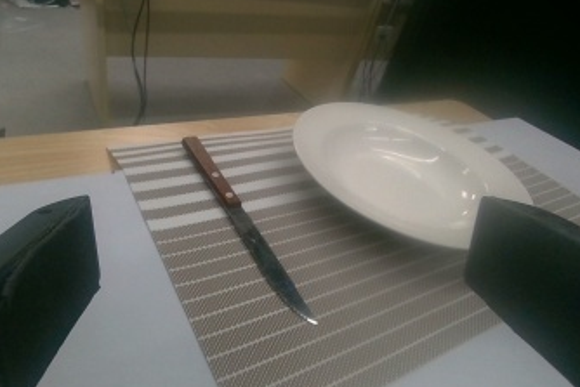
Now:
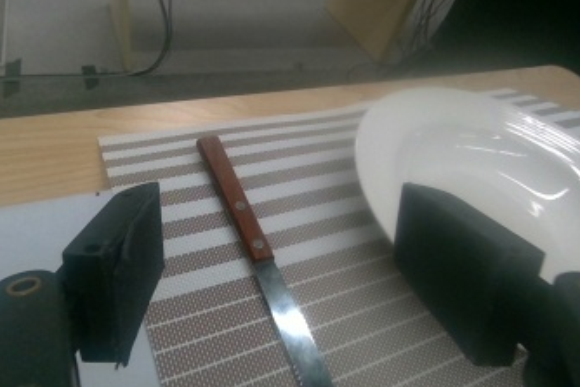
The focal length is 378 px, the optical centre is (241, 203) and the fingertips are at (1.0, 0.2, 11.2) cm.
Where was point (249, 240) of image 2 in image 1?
[223, 194]
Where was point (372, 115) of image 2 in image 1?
[304, 119]
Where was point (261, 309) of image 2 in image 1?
[234, 234]
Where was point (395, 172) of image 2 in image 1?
[324, 153]
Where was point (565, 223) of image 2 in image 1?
[437, 176]
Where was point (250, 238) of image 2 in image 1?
[223, 192]
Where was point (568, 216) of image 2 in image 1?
[439, 172]
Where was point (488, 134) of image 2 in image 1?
[385, 129]
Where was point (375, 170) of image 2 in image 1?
[310, 152]
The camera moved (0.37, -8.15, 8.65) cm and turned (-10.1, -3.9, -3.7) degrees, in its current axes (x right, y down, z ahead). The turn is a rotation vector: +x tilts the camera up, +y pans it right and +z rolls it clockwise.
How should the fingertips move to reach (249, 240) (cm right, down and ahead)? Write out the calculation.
Same point in image 1: (223, 194)
Lens distortion: small
Corrected for the turn = (223, 194) rotated by (10.1, 3.9, 3.7) degrees = (252, 126)
Shift in y = 126 - 240 = -114 px
Pixels from centre = 126 - 203 = -77 px
Depth = (focal length * move down - pixels from centre * move ahead) / shift = (378 * (-8.15) - (-77) * 8.65) / (-114) = (-3080.7 - (-666.05)) / (-114) = -2414.65 / (-114) = 21.2 cm
Right of the camera = (x - centre x) * depth / focal length = (249 - 241) * 21.2 / 378 = 0.4 cm
Down from the camera = (y - centre y) * depth / focal length = (240 - 203) * 21.2 / 378 = 2.1 cm
From the fingertips = (right, down, depth) - fingertips = (0.4, 2.1, 21.2) - (1.0, 0.2, 11.2) = (-0.6, 1.9, 10.0) cm
Is that point where the fingertips would close? no
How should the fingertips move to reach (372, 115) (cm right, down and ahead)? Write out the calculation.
Same point in image 1: (304, 119)
Lens distortion: small
Corrected for the turn = (304, 119) rotated by (10.1, 3.9, 3.7) degrees = (343, 49)
Shift in y = 49 - 115 = -66 px
Pixels from centre = 49 - 203 = -154 px
Depth = (focal length * move down - pixels from centre * move ahead) / shift = (378 * (-8.15) - (-154) * 8.65) / (-66) = (-3080.7 - (-1332.1)) / (-66) = -1748.6 / (-66) = 26.5 cm
Right of the camera = (x - centre x) * depth / focal length = (372 - 241) * 26.5 / 378 = 9.2 cm
Down from the camera = (y - centre y) * depth / focal length = (115 - 203) * 26.5 / 378 = -6.2 cm
From the fingertips = (right, down, depth) - fingertips = (9.2, -6.2, 26.5) - (1.0, 0.2, 11.2) = (8.2, -6.4, 15.3) cm
Is that point where the fingertips would close? no
